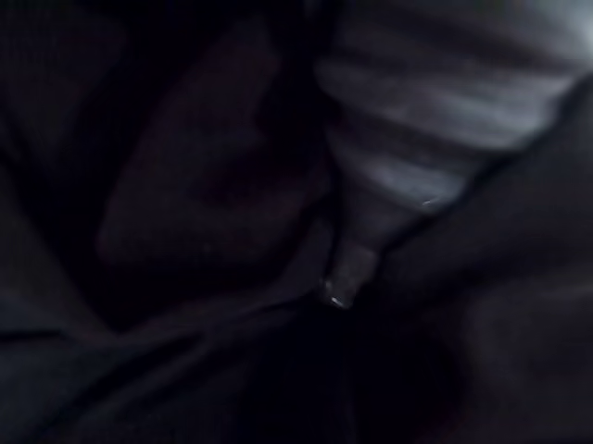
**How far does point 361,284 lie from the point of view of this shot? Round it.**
roughly 3 inches

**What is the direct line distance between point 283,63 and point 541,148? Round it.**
roughly 2 inches

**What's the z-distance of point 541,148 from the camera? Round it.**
roughly 2 inches

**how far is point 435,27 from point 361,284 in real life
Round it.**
roughly 2 inches

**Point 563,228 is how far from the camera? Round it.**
roughly 2 inches

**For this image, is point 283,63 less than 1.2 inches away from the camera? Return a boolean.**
false

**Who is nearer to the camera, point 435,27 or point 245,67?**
point 435,27

